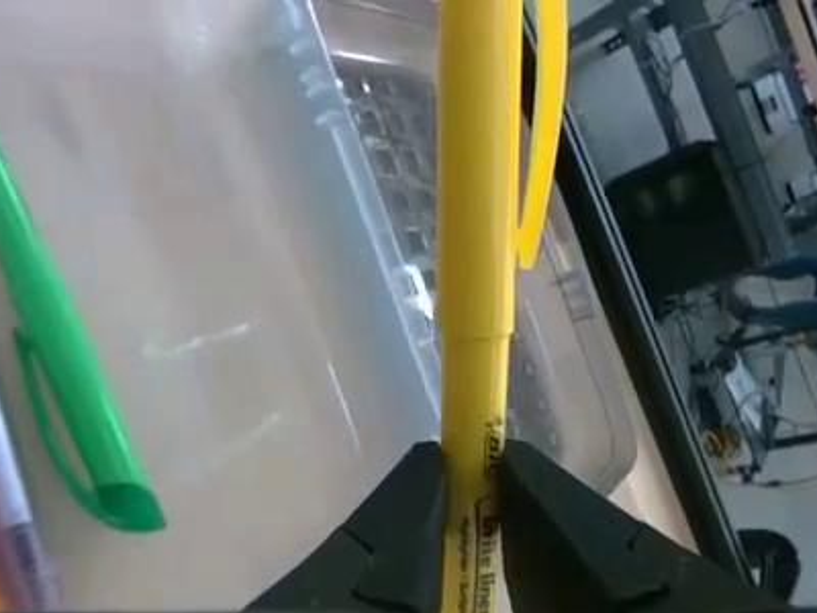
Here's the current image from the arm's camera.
how far do my fingers have to go to hit the yellow pen at x=485, y=307, each way
(a) left: 0.2 cm, down: 3.1 cm, back: 0.8 cm
(b) left: 0.2 cm, up: 3.1 cm, back: 0.8 cm
(b) left: 0.2 cm, up: 3.1 cm, back: 0.8 cm
